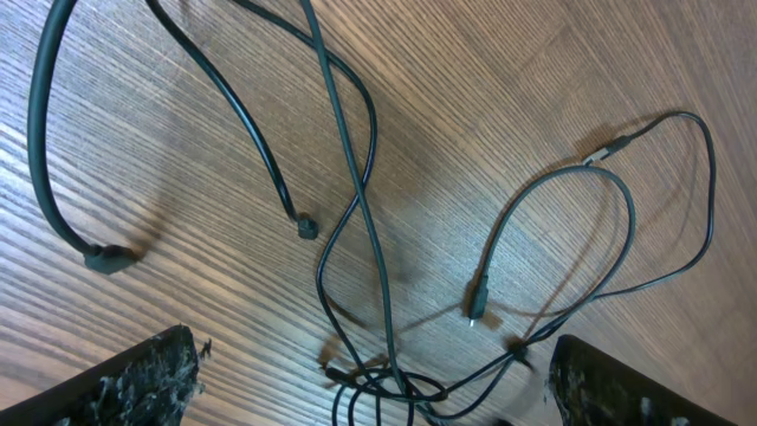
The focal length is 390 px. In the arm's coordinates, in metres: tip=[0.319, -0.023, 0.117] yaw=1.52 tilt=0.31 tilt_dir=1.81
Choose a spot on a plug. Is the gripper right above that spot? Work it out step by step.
Plug: pixel (477, 305)
Where the gripper would land: (307, 193)
Error right in the picture ≈ 0.117 m
Error up in the picture ≈ -0.094 m
Picture right, in the arm's axes = (cos(yaw), sin(yaw)) = (cos(1.52), sin(1.52)) = (0.051, 0.999)
Picture up, in the arm's axes = (-sin(yaw), cos(yaw)) = (-0.999, 0.051)
Move = error right × picture right + error up × picture up = 0.117 × (0.051, 0.999) + (-0.094) × (-0.999, 0.051) = (0.100, 0.112) m
Goal = tip + move = (0.319, -0.023) + (0.100, 0.112) = (0.419, 0.089) m
Length of the move = √(0.100² + 0.112²) = 0.150 m
Lined up (within 0.02 m)? 0.150 ≥ 0.02, so no
